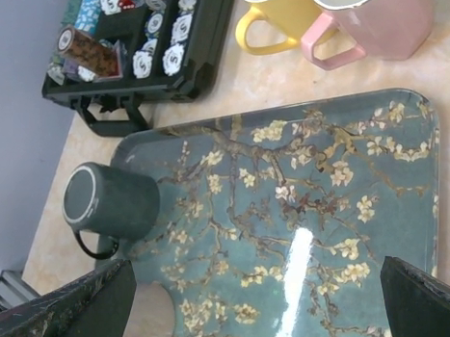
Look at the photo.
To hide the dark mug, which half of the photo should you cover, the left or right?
left
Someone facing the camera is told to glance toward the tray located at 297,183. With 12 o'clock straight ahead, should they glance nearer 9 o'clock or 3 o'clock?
9 o'clock
